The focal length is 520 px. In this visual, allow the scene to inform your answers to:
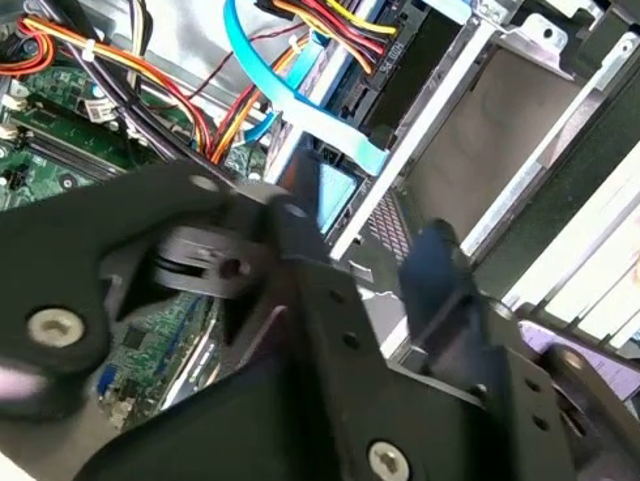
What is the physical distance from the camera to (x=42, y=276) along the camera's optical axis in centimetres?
7.0

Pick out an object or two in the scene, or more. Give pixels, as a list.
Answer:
- flat blue cable [295,99]

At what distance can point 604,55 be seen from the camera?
16.8cm

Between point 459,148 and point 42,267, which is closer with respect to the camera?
point 42,267

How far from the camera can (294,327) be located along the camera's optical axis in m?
0.086

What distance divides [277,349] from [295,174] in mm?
123

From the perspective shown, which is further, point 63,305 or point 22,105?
point 22,105

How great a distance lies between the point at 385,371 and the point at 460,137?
0.255m

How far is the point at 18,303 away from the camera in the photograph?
6.5 centimetres

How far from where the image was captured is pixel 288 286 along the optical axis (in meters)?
0.093

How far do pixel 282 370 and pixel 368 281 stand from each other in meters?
0.151

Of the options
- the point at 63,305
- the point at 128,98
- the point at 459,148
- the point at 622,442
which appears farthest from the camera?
the point at 459,148

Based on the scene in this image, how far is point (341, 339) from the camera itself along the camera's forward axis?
80 millimetres

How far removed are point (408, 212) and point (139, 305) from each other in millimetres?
240

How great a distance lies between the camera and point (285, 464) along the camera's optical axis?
6.7cm

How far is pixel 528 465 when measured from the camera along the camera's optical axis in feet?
0.240

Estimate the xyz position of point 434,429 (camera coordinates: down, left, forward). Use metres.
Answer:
(0.030, -0.018, 0.081)

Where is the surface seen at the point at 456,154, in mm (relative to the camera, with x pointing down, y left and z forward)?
(-51, -81, 304)
